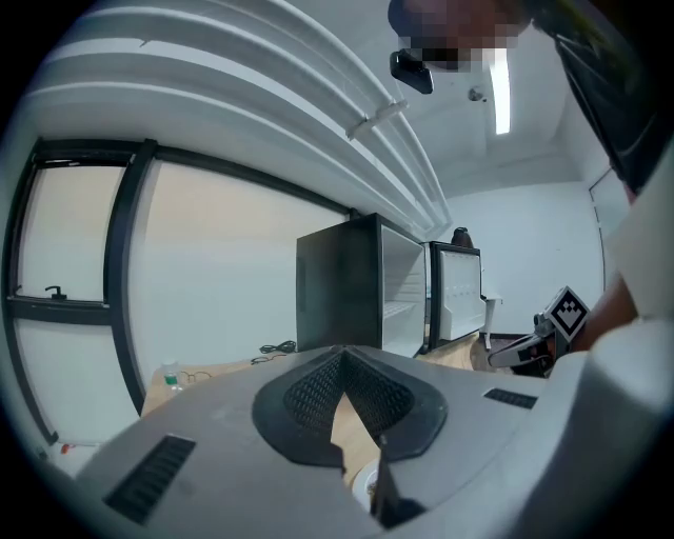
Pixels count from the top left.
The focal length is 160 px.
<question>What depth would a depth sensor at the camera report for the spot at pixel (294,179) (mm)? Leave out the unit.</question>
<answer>1040</answer>
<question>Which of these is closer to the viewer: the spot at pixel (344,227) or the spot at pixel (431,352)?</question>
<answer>spot at pixel (344,227)</answer>
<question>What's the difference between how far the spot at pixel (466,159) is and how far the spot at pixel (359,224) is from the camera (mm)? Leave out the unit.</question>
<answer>1636</answer>
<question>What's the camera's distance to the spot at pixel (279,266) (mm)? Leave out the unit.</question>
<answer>1020</answer>
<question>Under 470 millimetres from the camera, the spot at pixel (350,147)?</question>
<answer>no</answer>
